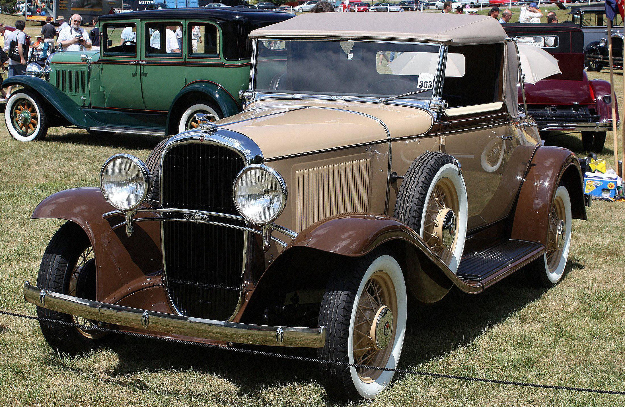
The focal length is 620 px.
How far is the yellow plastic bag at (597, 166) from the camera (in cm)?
751.6
